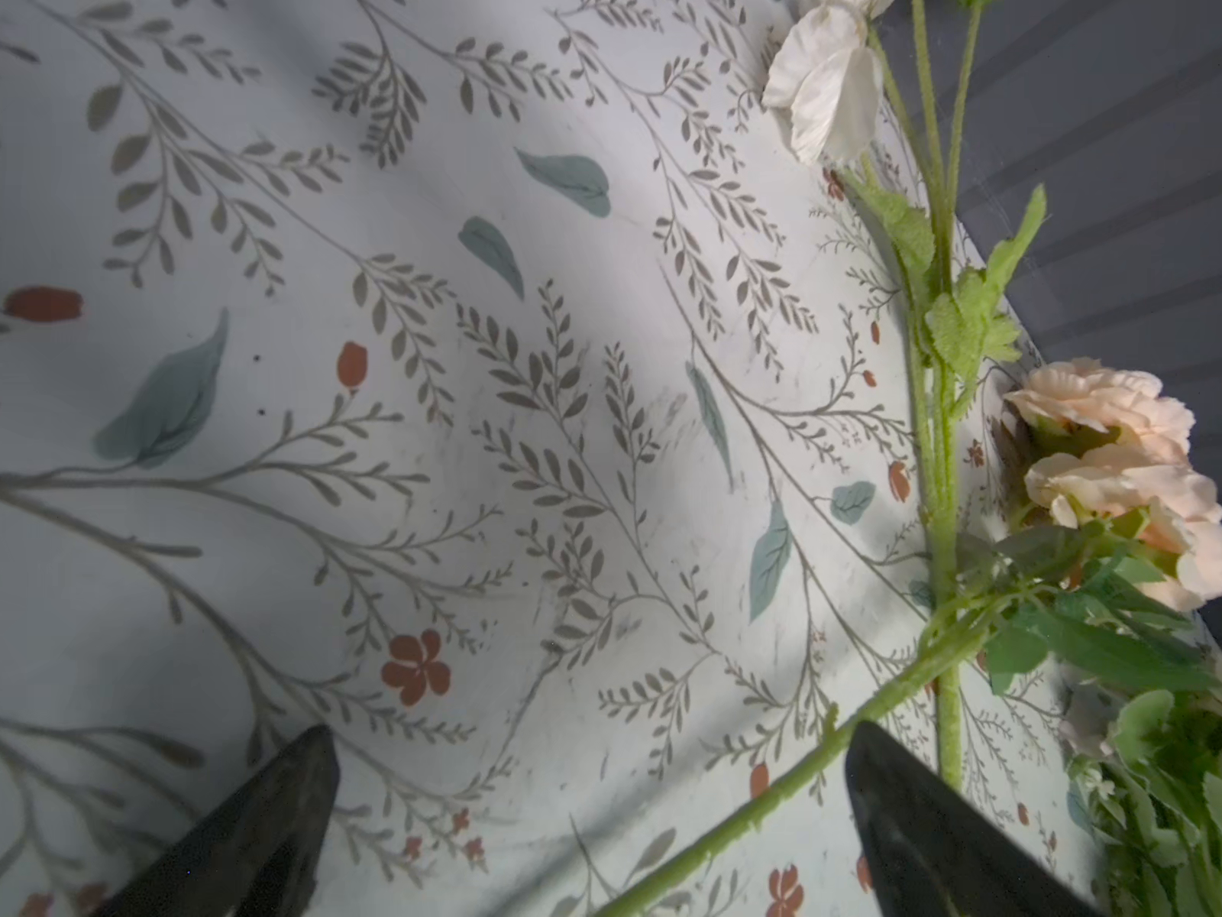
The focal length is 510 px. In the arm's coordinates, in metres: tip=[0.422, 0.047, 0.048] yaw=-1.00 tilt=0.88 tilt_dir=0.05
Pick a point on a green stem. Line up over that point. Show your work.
Green stem: at (769, 785)
Spot straight below the gripper: (523, 719)
Offset right in the image ≈ 0.081 m
Offset up in the image ≈ -0.024 m
Image right, in the arm's axes = (cos(yaw), sin(yaw)) = (cos(-1.00), sin(-1.00)) = (0.540, -0.841)
Image up, in the arm's axes = (-sin(yaw), cos(yaw)) = (0.841, 0.540)
Move = offset right × image right + offset up × image up = 0.081 × (0.540, -0.841) + (-0.024) × (0.841, 0.540) = (0.024, -0.081) m
Target = tip + move = (0.422, 0.047) + (0.024, -0.081) = (0.446, -0.034) m
Distance to move = √(0.024² + (-0.081)²) = 0.084 m
Lined up already (within 0.02 m)? 0.084 ≥ 0.02, so no
